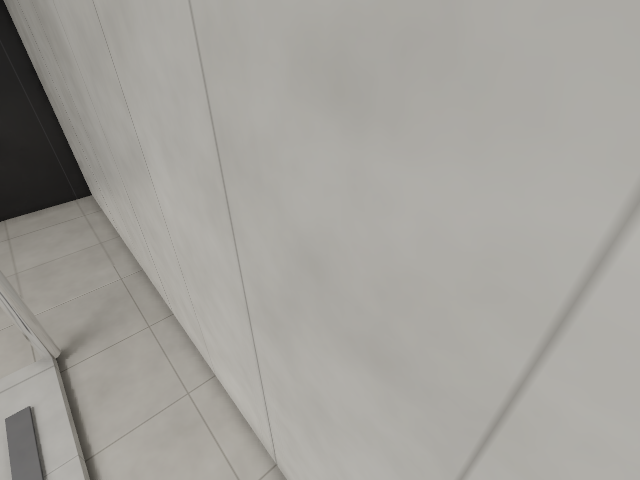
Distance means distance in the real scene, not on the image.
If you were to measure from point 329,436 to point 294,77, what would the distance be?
0.40 metres

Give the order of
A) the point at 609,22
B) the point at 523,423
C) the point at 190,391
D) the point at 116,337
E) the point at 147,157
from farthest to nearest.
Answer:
the point at 116,337 > the point at 190,391 > the point at 147,157 > the point at 523,423 > the point at 609,22

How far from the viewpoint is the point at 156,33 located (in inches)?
12.95

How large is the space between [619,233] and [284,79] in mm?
183

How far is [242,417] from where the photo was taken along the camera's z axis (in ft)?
2.83

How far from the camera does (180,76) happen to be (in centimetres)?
32.6

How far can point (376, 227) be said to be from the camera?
19.9cm

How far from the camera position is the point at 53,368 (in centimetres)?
93.5

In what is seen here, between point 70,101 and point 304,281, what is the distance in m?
1.10

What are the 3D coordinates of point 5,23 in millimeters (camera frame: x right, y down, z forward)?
(-1241, -854, 1331)

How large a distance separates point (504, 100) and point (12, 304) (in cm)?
110.9

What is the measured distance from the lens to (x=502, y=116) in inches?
4.85

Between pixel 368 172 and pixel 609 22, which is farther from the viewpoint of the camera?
pixel 368 172

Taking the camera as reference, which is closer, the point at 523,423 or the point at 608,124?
the point at 608,124

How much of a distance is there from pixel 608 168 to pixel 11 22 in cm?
199.1

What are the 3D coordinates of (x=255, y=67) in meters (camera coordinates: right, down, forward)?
(-0.043, -0.116, 0.227)

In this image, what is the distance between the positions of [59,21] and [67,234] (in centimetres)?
113.2

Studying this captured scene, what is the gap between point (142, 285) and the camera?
49.17 inches

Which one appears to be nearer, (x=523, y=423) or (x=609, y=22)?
(x=609, y=22)

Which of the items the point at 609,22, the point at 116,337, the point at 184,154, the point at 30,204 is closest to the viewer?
the point at 609,22

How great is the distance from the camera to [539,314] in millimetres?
143

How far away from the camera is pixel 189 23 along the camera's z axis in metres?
0.27

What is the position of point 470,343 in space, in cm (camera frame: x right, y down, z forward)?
(8.0, 5.5, 17.9)
